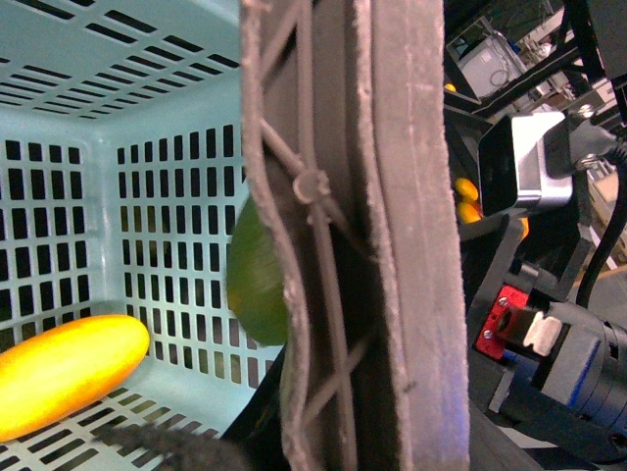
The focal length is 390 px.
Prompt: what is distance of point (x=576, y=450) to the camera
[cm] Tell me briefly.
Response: Point (x=576, y=450) is at a depth of 16.2 centimetres.

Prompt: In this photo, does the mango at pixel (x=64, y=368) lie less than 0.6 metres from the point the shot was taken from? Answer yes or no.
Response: yes

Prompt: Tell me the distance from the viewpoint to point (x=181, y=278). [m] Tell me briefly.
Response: Point (x=181, y=278) is at a depth of 0.309 metres.

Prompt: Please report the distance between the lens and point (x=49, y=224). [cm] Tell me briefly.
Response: From the viewpoint of this photo, point (x=49, y=224) is 29.1 centimetres away.

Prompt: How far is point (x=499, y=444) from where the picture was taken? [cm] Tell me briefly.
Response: The camera sees point (x=499, y=444) at a depth of 7.6 centimetres.

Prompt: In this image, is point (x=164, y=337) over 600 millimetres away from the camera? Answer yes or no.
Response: no

